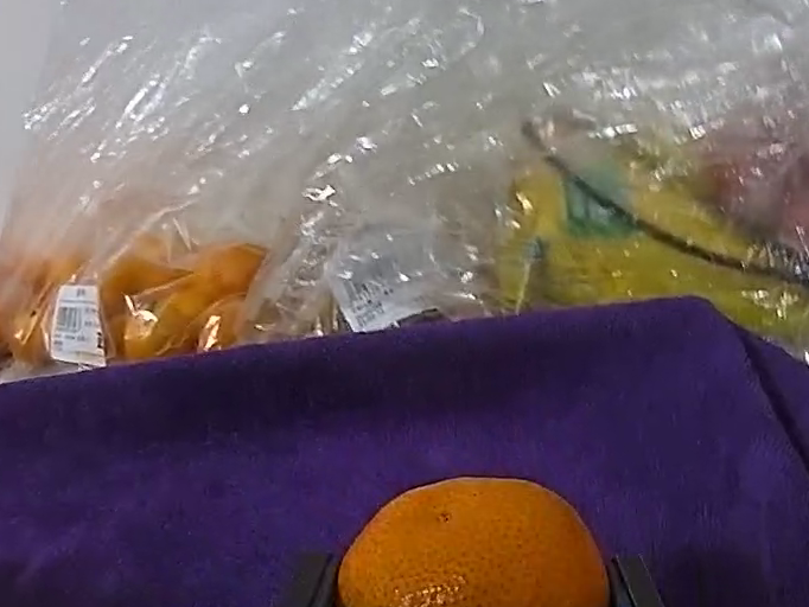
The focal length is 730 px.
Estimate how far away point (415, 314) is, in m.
0.260
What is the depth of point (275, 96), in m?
0.292
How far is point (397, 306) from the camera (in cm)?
26.2
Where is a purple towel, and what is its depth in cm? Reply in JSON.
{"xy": [86, 534], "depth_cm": 22.5}
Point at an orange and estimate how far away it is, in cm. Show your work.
Position in the image: (473, 593)
Edges: (339, 605), (607, 605)
Size in pixels = 607 - 339 = 268 px
Real size: about 4.0 cm
Distance = focal length * real size / size in pixels = 730 * 4.0 / 268 = 10.9 cm
